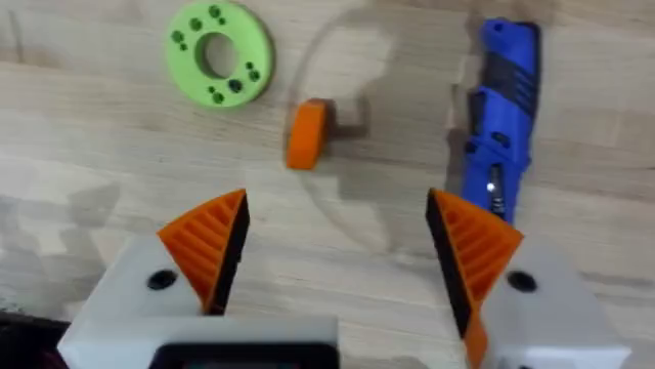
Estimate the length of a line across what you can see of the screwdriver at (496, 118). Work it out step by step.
Physical span ≈ 4.9 cm
Opposite edges: (469, 115), (533, 124)
Apparent span = √((533 − 469)² + (124 − 115)²) = 65 px
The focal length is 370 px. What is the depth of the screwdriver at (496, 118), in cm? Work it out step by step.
Distance = focal length × physical span / apparent span = 370 × 4.9 / 65 = 27.9 cm
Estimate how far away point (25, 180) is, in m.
0.382
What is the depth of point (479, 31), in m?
0.310
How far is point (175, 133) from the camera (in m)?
0.355
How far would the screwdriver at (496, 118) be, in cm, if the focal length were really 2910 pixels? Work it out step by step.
Distance = focal length × physical span / apparent span = 2910 × 4.9 / 65 = 219.4 cm
